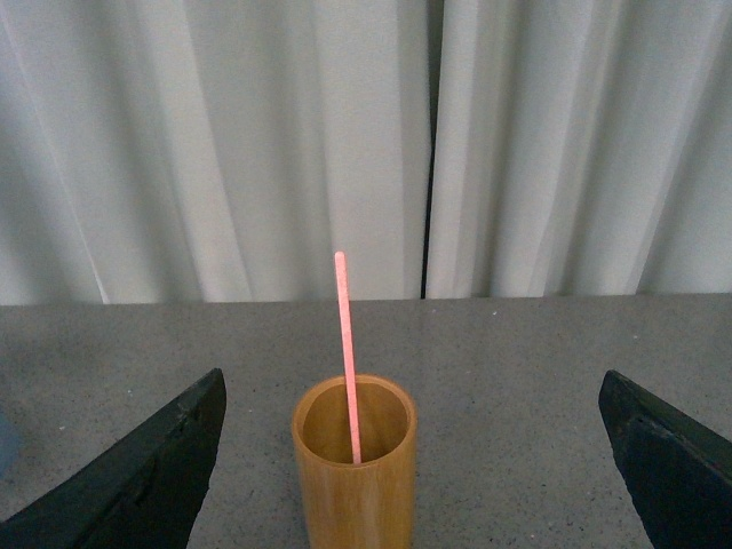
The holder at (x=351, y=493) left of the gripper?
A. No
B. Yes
B. Yes
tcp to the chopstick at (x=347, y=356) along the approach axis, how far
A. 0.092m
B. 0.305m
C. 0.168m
C. 0.168m
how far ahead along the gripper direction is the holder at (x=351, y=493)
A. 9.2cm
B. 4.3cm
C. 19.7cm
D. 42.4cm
A. 9.2cm
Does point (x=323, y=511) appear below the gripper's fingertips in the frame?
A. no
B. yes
B. yes
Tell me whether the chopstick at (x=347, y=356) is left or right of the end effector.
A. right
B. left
B. left
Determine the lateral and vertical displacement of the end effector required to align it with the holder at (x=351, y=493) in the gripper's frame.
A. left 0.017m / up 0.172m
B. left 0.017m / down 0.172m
B. left 0.017m / down 0.172m
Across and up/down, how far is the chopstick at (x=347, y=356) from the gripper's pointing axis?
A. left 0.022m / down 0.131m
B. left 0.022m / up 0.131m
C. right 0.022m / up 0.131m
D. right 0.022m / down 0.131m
A. left 0.022m / down 0.131m
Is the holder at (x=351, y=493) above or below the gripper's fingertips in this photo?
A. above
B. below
B. below
